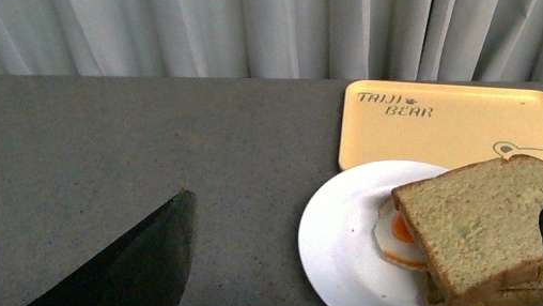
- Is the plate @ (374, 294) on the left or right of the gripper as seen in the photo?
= right
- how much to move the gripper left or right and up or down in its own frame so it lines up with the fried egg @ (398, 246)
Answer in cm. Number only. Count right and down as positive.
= (5.3, 21.5)
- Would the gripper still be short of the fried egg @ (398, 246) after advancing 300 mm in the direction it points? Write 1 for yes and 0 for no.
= 0
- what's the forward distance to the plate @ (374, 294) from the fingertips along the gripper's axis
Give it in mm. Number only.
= 153
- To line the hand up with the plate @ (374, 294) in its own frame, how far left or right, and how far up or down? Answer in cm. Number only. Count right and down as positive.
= (3.0, 23.4)
